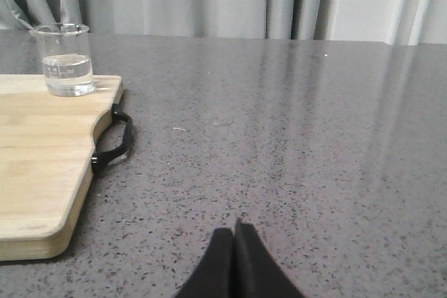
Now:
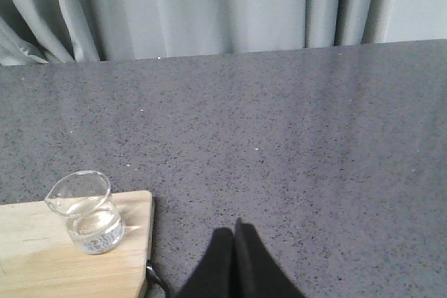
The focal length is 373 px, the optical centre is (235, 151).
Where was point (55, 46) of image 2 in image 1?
[44, 14]
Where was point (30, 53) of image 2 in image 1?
[20, 17]
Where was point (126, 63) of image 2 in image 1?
[107, 34]
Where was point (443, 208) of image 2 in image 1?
[373, 105]
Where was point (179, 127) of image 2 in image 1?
[151, 62]
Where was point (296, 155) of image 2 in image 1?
[253, 79]
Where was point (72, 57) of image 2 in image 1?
[58, 27]
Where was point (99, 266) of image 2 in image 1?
[68, 101]
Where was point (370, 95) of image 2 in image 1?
[318, 59]
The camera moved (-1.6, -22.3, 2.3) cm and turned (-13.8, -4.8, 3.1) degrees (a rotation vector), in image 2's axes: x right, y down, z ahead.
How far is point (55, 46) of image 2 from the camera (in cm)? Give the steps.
Match in image 1: (44, 14)
Lens distortion: small
Without the rotation = (44, 14) rotated by (13.8, 4.8, -3.1) degrees = (51, -80)
Parallax in y = -80 − 46 = -126 px
Pixels from centre = -80 − 151 = -231 px
Depth = (focal length × move down − pixels from centre × move ahead) ÷ parallax = (373 × (-22.3) − (-231) × 2.3) ÷ (-126) = (-8317.9 − (-531.3)) ÷ (-126) = -7786.6 ÷ (-126) = 61.8 cm
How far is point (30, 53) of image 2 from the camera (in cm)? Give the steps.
Match in image 1: (20, 17)
Lens distortion: small
Without the rotation = (20, 17) rotated by (13.8, 4.8, -3.1) degrees = (27, -74)
Parallax in y = -74 − 53 = -127 px
Pixels from centre = -74 − 151 = -225 px
Depth = (focal length × move down − pixels from centre × move ahead) ÷ parallax = (373 × (-22.3) − (-225) × 2.3) ÷ (-127) = (-8317.9 − (-517.5)) ÷ (-127) = -7800.4 ÷ (-127) = 61.4 cm
